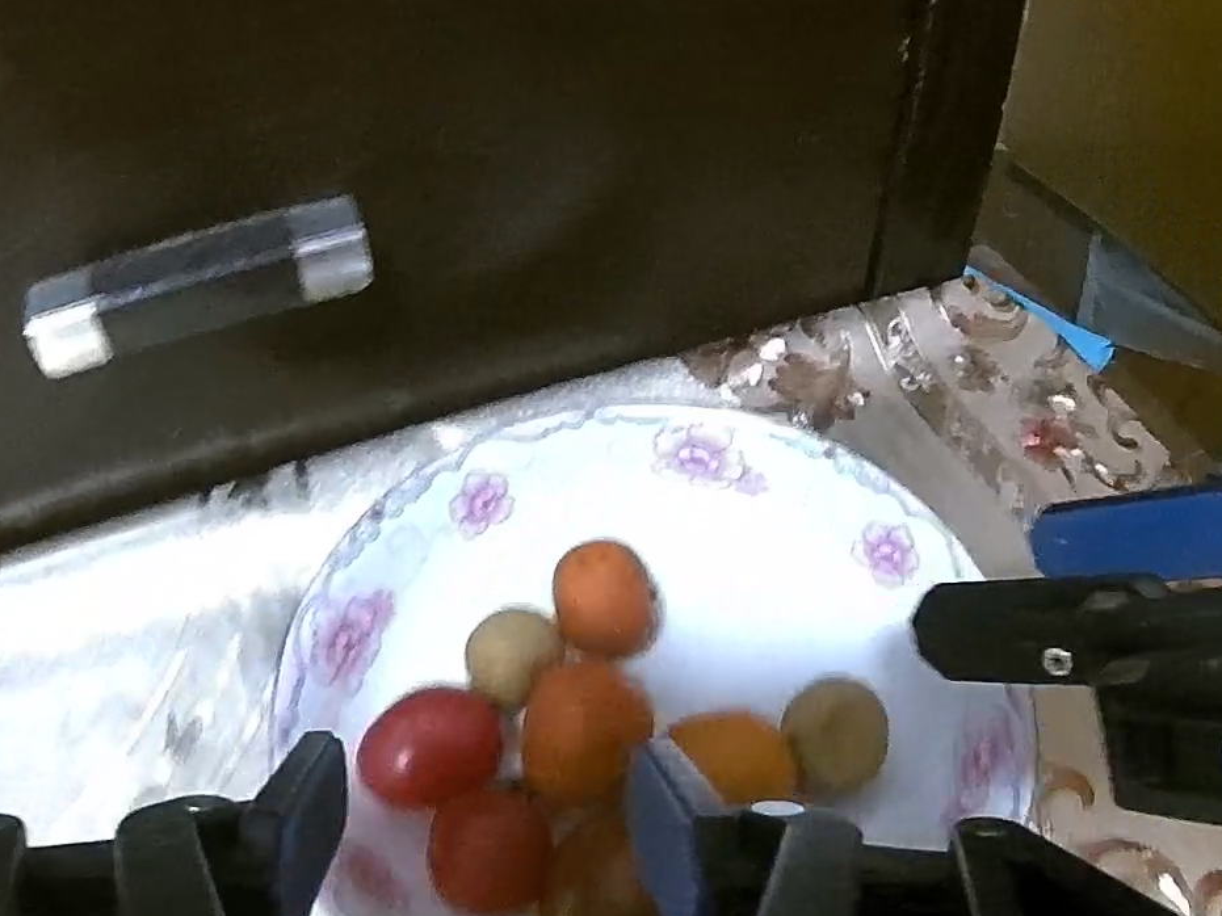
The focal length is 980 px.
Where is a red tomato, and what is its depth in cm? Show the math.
Pixel: (488, 849)
Edge pixels: (428, 852), (550, 852)
Size in pixels = 550 - 428 = 122 px
Real size ~ 2.7 cm
Depth = focal length * real size / size in pixels = 980 * 2.7 / 122 = 21.7 cm
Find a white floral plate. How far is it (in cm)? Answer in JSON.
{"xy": [754, 459], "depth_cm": 26.5}
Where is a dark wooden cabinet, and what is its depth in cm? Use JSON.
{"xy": [268, 54], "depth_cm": 21.0}
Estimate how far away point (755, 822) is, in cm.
10.8
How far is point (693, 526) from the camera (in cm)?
27.0
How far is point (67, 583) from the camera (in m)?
0.282
